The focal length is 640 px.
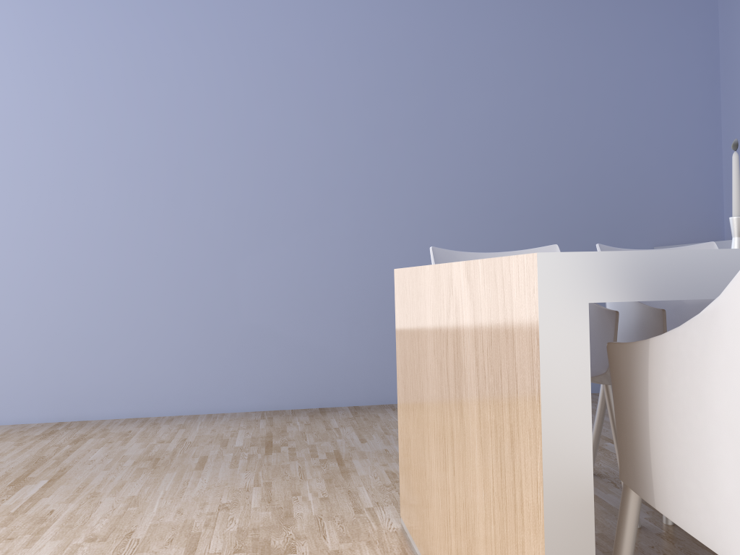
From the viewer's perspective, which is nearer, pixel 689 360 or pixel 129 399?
pixel 689 360

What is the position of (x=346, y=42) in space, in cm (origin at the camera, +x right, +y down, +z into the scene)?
(-13, -129, 352)

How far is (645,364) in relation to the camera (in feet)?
2.84

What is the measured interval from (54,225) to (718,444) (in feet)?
10.8

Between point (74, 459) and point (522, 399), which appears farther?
point (74, 459)

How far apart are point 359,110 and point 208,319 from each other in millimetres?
1396

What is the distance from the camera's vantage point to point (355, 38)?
3528mm

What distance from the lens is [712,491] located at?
73 cm

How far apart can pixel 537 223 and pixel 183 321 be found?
6.68 feet

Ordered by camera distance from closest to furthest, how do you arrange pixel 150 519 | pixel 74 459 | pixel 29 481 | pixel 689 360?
pixel 689 360 < pixel 150 519 < pixel 29 481 < pixel 74 459

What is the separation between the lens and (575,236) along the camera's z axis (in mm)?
3707

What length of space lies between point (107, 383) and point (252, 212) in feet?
3.82

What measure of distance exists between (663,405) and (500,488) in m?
0.29

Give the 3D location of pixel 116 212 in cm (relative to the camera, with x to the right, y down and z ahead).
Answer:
(-132, -34, 334)

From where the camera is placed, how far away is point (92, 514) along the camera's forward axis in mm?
1944

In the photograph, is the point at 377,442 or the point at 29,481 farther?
the point at 377,442

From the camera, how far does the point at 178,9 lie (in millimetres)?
3390

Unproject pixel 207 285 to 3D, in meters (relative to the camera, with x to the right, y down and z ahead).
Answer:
(-0.86, 0.04, 3.40)

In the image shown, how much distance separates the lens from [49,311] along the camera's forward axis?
329 centimetres

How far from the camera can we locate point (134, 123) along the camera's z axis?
3353mm

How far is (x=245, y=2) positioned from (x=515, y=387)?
10.3 ft

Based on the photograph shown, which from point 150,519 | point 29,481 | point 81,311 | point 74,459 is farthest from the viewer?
point 81,311

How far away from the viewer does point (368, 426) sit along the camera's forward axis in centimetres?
301
